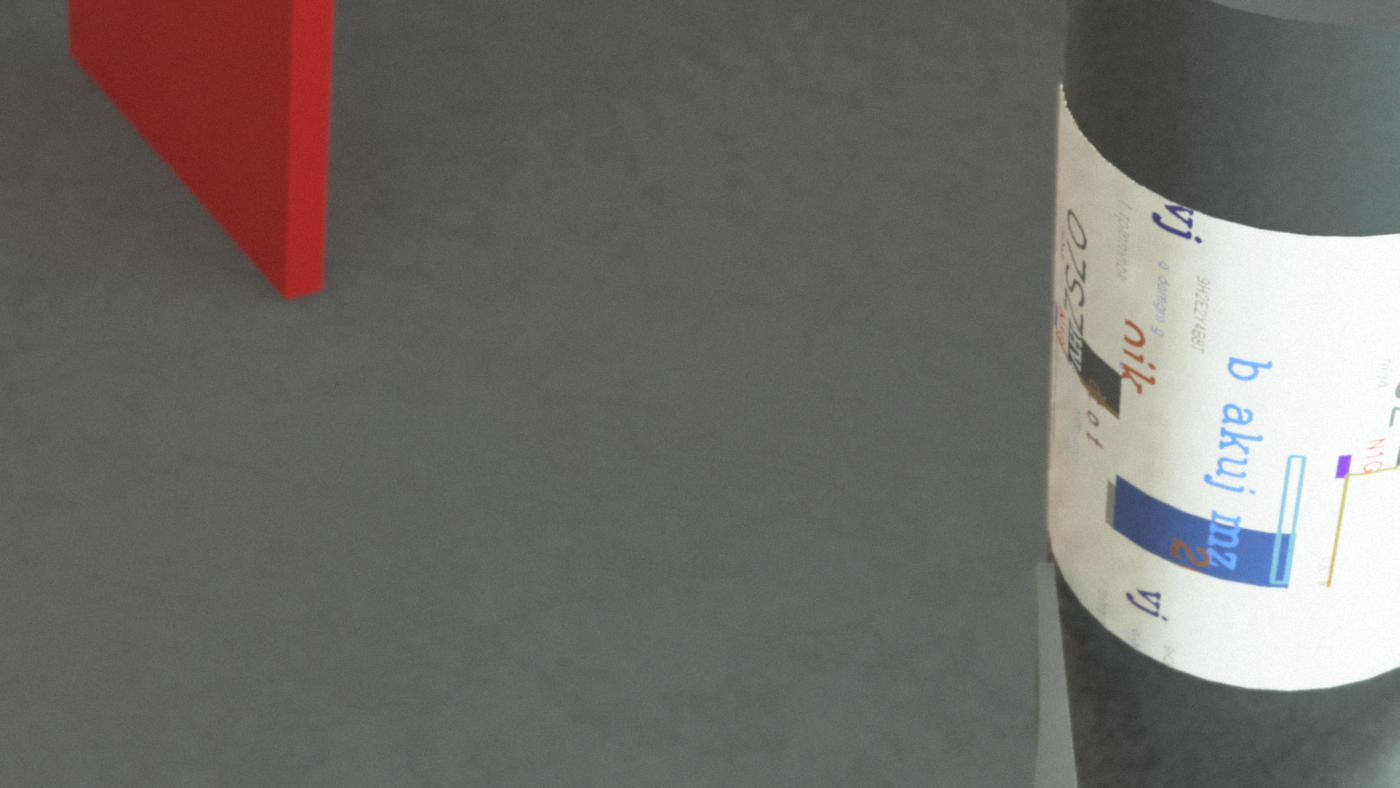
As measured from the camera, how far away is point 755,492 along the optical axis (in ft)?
6.029

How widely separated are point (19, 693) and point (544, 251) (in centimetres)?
73.2

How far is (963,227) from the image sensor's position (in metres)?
2.226

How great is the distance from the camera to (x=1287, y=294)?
1.128 ft

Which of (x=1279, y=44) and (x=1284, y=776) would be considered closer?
(x=1279, y=44)

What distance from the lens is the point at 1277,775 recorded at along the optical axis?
0.433m

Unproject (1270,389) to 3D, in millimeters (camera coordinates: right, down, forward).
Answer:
(96, -1, 359)

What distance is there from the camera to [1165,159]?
0.339m

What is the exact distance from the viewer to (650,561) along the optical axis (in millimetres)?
1749

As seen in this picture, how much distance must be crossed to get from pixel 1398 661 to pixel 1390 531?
42 millimetres

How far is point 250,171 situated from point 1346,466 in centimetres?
166.7

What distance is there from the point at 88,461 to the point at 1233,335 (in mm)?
1516

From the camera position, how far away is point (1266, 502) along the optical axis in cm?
37.8

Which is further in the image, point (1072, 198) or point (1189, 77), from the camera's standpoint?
point (1072, 198)

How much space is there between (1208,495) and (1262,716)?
0.062m

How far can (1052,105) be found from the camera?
8.080ft

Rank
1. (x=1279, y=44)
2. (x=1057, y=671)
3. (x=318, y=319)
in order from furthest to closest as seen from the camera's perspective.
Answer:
(x=318, y=319), (x=1057, y=671), (x=1279, y=44)

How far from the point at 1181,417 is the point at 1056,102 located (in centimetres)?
215.0

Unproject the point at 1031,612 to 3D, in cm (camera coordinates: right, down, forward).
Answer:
(27.5, 18.1, 176.6)

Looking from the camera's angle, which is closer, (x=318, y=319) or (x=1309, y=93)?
(x=1309, y=93)

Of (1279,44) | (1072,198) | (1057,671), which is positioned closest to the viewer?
(1279,44)

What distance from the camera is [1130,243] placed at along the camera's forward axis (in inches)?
14.06

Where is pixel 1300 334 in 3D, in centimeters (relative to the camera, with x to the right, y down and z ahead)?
(9.9, -1.0, 34.9)
